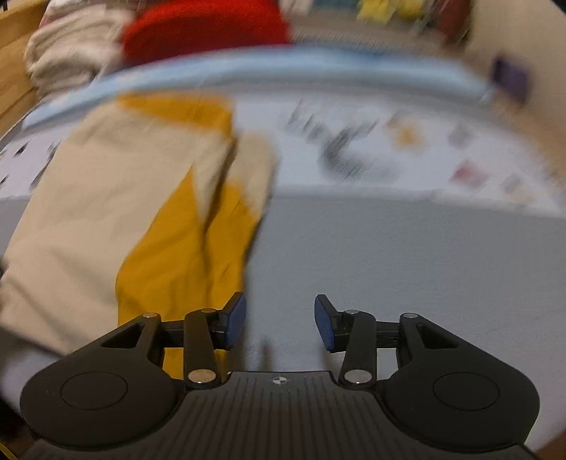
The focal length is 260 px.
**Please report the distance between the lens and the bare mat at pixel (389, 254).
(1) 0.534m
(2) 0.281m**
(2) 0.281m

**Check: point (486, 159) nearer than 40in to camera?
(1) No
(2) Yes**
(2) Yes

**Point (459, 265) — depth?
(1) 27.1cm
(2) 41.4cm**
(1) 27.1cm

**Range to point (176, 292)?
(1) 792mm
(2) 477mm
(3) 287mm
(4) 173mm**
(4) 173mm

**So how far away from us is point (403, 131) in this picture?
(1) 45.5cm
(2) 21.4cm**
(1) 45.5cm

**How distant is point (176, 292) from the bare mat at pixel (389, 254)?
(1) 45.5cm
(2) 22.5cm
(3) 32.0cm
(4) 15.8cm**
(2) 22.5cm

